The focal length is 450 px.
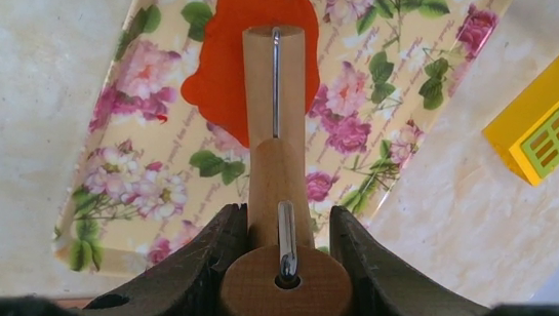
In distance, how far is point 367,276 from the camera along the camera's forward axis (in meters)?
0.088

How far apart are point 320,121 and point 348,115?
0.021m

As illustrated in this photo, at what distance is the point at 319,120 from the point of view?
29.5 centimetres

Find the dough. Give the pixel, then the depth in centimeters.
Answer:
(226, 61), 25.2 centimeters

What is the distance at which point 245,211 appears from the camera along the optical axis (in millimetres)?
146

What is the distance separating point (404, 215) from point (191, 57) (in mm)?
232

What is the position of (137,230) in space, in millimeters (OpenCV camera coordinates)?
(-93, 48, 297)

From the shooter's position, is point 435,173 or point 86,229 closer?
point 86,229

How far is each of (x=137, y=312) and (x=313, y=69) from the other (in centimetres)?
22.2

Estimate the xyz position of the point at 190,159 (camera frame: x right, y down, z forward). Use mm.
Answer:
(-55, 1, 281)

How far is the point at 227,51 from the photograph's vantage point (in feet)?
0.818

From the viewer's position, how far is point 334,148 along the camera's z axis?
313 millimetres

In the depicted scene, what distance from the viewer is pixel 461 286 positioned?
47.0 cm

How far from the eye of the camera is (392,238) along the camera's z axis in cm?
39.1

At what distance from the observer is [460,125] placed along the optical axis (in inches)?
13.70

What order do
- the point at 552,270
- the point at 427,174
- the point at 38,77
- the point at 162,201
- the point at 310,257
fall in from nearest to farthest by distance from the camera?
1. the point at 310,257
2. the point at 38,77
3. the point at 162,201
4. the point at 427,174
5. the point at 552,270

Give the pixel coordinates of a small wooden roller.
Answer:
(274, 86)

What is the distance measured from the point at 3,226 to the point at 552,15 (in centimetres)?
40.0

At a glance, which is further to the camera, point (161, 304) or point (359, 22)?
point (359, 22)

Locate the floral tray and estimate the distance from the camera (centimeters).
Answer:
(135,184), 27.8 centimeters
